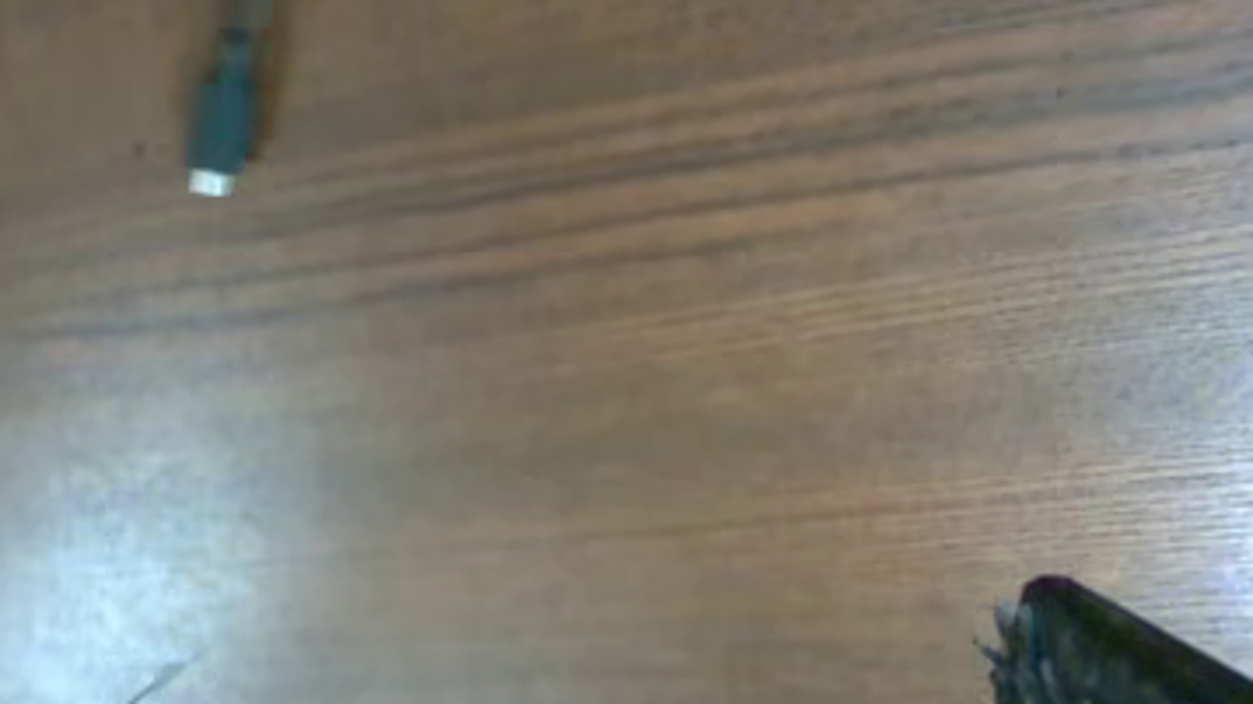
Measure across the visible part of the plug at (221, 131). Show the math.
Real size ≈ 4.0 cm
Opposite edges: (215, 195), (233, 32)
Size in pixels = √((233 - 215)² + (195 - 32)²) = 164 px
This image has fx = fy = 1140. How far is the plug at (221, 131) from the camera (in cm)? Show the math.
Distance from the camera = focal length · real size / size in pixels = 1140 · 4.0 / 164 = 27.8 cm
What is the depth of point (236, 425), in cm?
29.7
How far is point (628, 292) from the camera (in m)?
0.256
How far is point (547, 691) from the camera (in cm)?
29.6
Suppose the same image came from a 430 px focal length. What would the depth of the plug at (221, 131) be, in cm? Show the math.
Distance from the camera = focal length · real size / size in pixels = 430 · 4.0 / 164 = 10.5 cm
